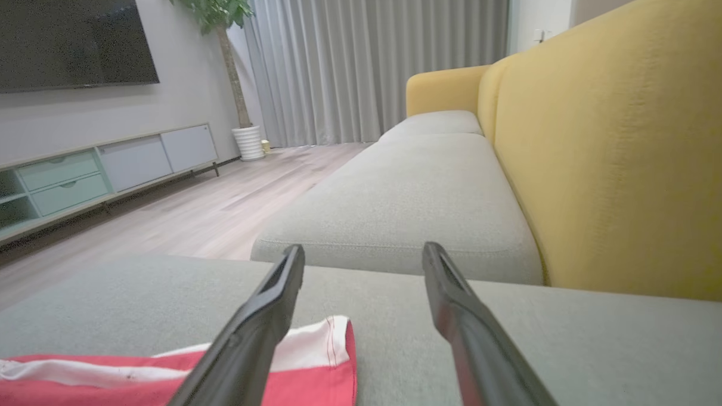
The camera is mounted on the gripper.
If I'm looking through this camera, how far away is the spot at pixel column 74, row 331 (centimetres)?
30.9
What is the distance between the camera and the hem located at column 323, row 361 (centimetres)?
21.3
Tell me the distance from the viewpoint to the spot at pixel column 217, row 49. In centimetres, please.
334.7
For this image, determine the depth of the spot at pixel column 557, row 27. In centimetres, please.
151.7
Estimate the distance that separates the spot at pixel column 642, row 391 and the hem located at column 323, row 361. In centimetres, please.
22.3
